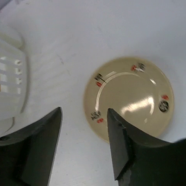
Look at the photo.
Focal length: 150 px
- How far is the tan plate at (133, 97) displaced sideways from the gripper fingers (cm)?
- Looks like 8.4 cm right.
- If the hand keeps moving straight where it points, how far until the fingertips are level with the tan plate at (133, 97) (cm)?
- 9.0 cm from the fingertips.
